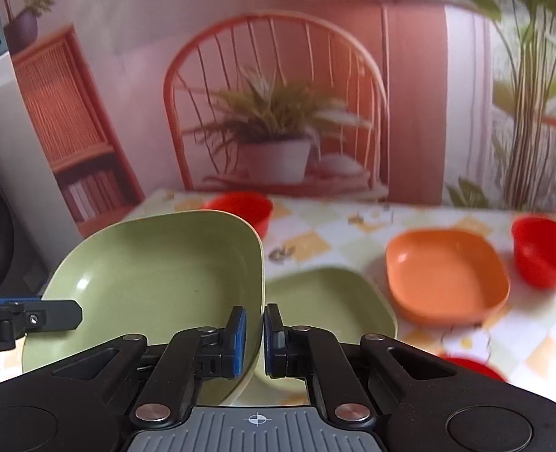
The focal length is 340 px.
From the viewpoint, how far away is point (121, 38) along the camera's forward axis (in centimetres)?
51.4

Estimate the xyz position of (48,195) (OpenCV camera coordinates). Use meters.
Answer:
(-0.936, -0.131, 1.154)

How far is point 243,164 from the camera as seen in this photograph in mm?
692

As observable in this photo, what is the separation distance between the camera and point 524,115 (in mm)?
496

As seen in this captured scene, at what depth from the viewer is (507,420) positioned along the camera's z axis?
1.82 inches

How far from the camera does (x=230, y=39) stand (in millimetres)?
513

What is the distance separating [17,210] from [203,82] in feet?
4.066

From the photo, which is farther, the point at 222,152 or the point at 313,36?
the point at 222,152

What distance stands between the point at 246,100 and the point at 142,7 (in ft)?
0.879

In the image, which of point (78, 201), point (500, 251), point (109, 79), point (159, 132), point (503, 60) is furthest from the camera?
point (78, 201)

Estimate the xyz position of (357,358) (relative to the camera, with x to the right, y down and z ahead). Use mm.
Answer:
(22, 36, 86)

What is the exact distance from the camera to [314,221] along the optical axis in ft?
1.746

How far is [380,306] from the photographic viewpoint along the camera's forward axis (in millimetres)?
329

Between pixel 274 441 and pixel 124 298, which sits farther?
pixel 124 298

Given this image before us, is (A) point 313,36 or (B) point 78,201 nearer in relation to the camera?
(A) point 313,36

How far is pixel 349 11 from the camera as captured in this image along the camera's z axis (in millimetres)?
461

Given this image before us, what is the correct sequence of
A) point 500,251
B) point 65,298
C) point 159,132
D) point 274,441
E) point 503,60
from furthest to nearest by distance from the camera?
1. point 159,132
2. point 503,60
3. point 500,251
4. point 65,298
5. point 274,441

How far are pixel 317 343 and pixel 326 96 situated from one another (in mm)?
555

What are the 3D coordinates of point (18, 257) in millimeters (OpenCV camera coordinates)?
(-1160, 136, 1188)

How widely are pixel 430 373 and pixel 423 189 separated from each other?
63.6 centimetres

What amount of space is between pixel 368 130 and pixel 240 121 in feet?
0.798

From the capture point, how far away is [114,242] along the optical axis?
20.2cm

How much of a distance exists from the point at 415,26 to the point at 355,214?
340mm
